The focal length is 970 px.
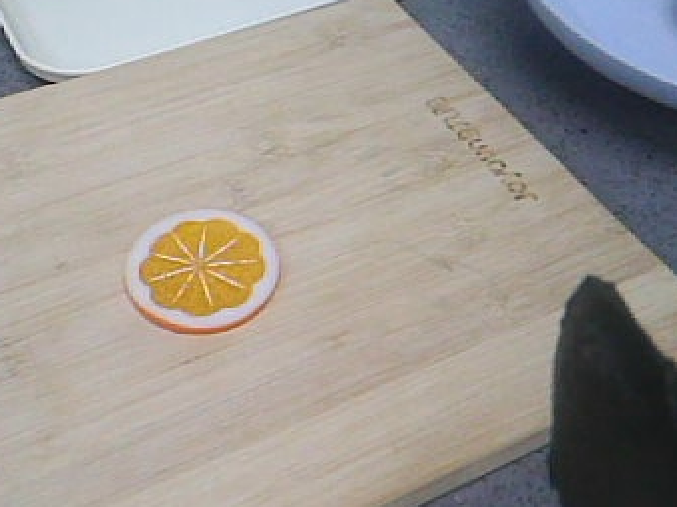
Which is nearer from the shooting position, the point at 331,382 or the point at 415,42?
the point at 331,382

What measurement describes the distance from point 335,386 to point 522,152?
14.0cm

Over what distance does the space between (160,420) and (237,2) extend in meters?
0.255

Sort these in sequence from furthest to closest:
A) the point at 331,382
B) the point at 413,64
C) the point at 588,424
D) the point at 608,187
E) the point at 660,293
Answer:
the point at 413,64, the point at 608,187, the point at 660,293, the point at 331,382, the point at 588,424

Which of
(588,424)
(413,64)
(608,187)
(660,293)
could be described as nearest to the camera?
(588,424)

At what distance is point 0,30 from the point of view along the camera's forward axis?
47.5cm

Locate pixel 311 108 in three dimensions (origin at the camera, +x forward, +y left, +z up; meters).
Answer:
(0.426, 0.012, 0.064)

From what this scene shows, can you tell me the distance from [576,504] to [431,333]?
24.9 centimetres

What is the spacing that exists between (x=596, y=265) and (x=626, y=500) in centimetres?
28.7

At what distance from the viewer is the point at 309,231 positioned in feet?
1.240

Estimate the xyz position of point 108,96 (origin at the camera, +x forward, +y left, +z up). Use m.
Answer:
(0.424, 0.102, 0.070)

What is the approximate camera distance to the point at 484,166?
405 millimetres

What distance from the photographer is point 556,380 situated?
10.7 centimetres

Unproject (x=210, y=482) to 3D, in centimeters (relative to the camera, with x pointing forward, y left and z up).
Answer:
(30.8, 4.0, -7.1)

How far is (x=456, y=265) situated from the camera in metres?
0.371

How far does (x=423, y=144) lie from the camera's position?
0.414 m

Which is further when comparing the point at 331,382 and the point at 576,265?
the point at 576,265

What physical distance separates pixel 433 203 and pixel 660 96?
0.352ft

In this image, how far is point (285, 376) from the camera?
1.096 ft

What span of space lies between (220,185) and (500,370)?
13.2 centimetres

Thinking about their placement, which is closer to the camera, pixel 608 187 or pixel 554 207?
pixel 554 207

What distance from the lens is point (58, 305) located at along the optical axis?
1.138ft

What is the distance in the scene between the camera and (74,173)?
1.281 ft
